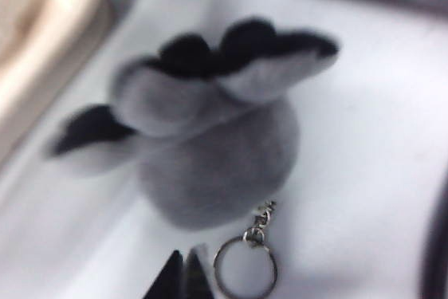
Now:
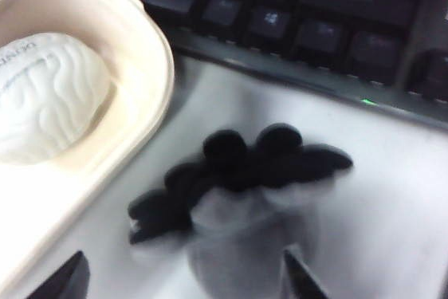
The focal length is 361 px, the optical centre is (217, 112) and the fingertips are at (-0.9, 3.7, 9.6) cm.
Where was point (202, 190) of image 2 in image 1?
[131, 72]
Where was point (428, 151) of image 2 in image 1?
[429, 45]
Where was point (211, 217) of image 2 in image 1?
[148, 114]
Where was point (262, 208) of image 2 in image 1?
[220, 104]
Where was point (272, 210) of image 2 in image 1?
[233, 107]
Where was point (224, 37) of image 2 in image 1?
out of view
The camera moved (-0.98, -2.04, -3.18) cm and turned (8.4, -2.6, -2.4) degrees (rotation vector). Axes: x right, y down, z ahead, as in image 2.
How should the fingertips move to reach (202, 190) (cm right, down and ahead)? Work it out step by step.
In image 1: (131, 72)
Lens distortion: small
With the camera's turn undone = (131, 72) rotated by (-8.4, 2.6, 2.4) degrees = (149, 122)
Parallax in y = 122 - 190 = -68 px
Pixels from centre = 122 - 112 = 10 px
Depth = (focal length × move down - pixels from centre × move ahead) / parallax = (361 × (-2.04) - 10 × (-3.18)) / (-68) = (-736.44 - (-31.8)) / (-68) = -704.64 / (-68) = 10.4 cm
Right of the camera = (x - centre x) × depth / focal length = (202 - 217) × 10.4 / 361 = -0.4 cm
Down from the camera = (y - centre y) × depth / focal length = (190 - 112) × 10.4 / 361 = 2.2 cm
From the fingertips = (right, down, depth) - fingertips = (-0.4, 2.2, 10.4) - (-0.9, 3.7, 9.6) = (0.5, -1.5, 0.8) cm
Between the fingers? maybe
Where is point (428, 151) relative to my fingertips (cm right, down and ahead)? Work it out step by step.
In image 1: (429, 45)
Lens distortion: small
With the camera's turn undone = (429, 45) rotated by (-8.4, 2.6, 2.4) degrees = (450, 107)
Parallax in y = 107 - 151 = -44 px
Pixels from centre = 107 - 112 = -5 px
Depth = (focal length × move down - pixels from centre × move ahead) / parallax = (361 × (-2.04) - (-5) × (-3.18)) / (-44) = (-736.44 - 15.9) / (-44) = -752.34 / (-44) = 17.1 cm
Right of the camera = (x - centre x) × depth / focal length = (428 - 217) × 17.1 / 361 = 10.0 cm
Down from the camera = (y - centre y) × depth / focal length = (151 - 112) × 17.1 / 361 = 1.8 cm
From the fingertips = (right, down, depth) - fingertips = (10.0, 1.8, 17.1) - (-0.9, 3.7, 9.6) = (10.9, -1.9, 7.5) cm
Between the fingers? no
